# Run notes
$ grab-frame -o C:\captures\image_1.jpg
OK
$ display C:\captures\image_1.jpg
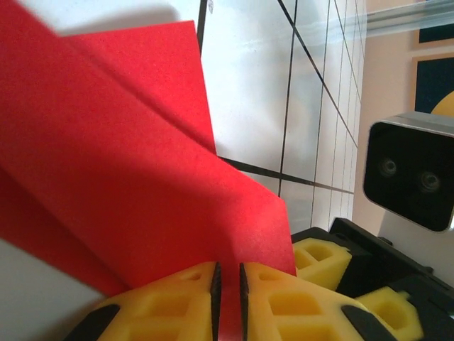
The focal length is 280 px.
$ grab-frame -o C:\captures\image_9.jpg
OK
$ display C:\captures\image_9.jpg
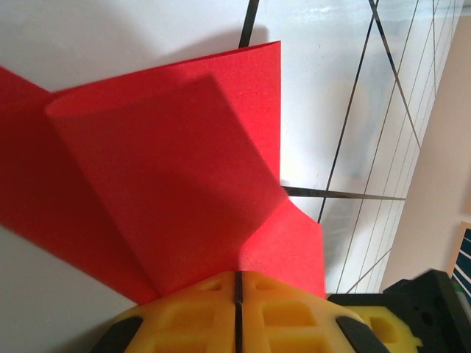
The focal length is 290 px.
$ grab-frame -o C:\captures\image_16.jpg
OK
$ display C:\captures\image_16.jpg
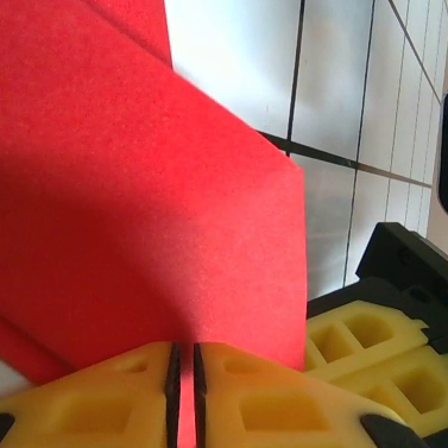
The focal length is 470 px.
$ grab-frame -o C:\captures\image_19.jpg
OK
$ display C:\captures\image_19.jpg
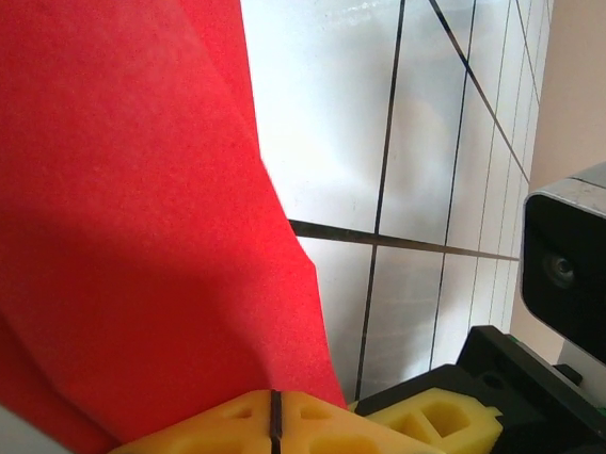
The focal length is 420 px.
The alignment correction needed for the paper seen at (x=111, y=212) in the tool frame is 0.025 metres left and 0.050 metres up.
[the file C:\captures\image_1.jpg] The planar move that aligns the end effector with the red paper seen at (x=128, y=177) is 0.026 metres left and 0.040 metres up.
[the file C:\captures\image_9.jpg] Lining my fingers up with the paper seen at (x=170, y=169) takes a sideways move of 0.015 metres left.
